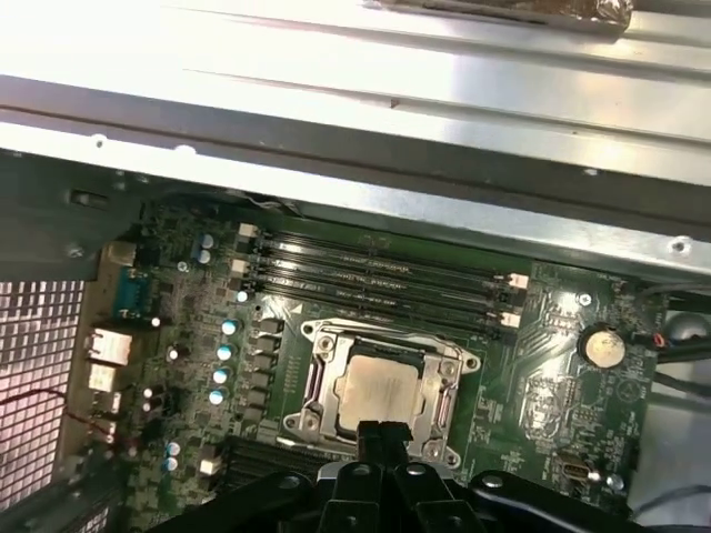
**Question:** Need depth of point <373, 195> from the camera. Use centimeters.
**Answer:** Approximately 10.3 centimeters

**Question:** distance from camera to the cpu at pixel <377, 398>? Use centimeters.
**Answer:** Approximately 24.7 centimeters

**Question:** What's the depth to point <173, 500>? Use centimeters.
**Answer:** Approximately 26.9 centimeters

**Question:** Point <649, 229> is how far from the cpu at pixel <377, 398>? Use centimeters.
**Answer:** Approximately 17.8 centimeters

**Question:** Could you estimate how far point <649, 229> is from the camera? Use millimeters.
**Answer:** Approximately 97 millimeters

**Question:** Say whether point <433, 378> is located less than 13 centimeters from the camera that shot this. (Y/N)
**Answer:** N

